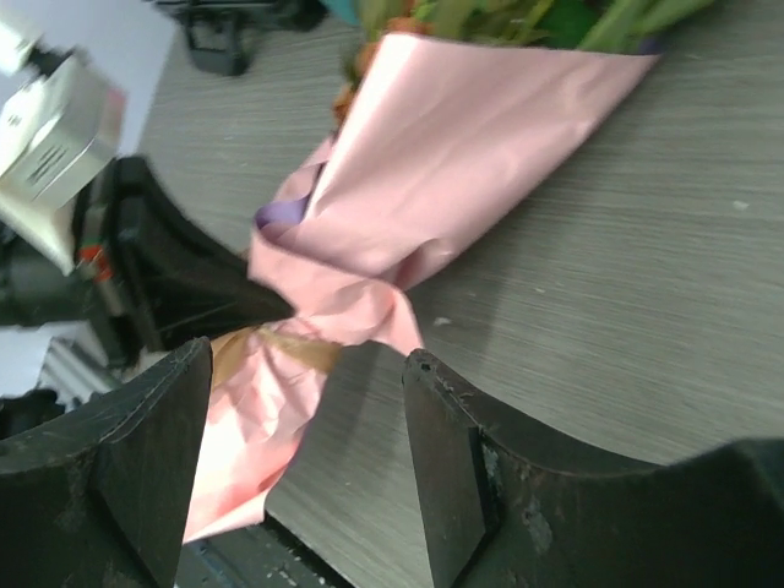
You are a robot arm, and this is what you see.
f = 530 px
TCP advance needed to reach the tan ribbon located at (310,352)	0.09 m
